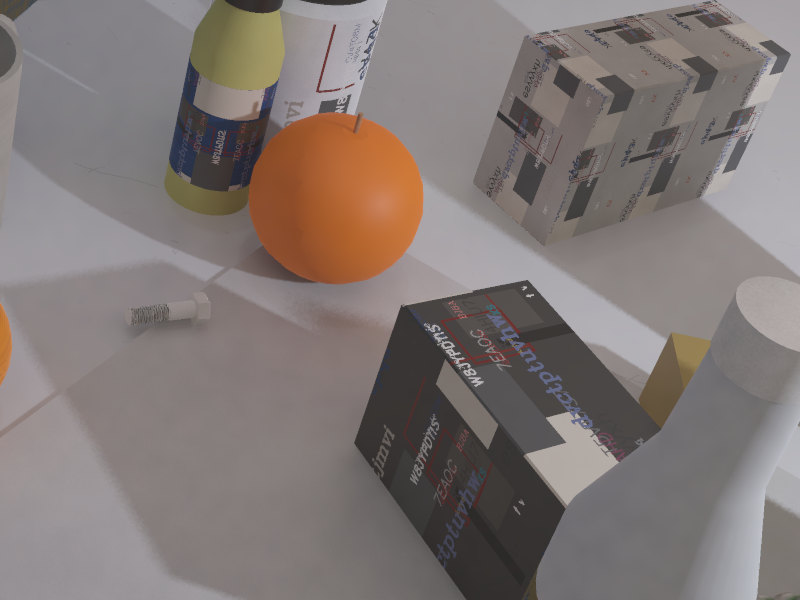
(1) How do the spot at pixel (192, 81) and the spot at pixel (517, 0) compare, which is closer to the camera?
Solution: the spot at pixel (192, 81)
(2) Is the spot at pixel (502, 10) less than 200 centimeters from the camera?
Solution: yes
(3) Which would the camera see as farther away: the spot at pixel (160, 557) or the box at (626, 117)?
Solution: the box at (626, 117)
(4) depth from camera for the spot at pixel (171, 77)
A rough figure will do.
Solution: 83 centimeters
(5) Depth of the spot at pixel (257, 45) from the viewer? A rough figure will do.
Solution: 69 centimeters
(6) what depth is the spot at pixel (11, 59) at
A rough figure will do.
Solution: 66 centimeters
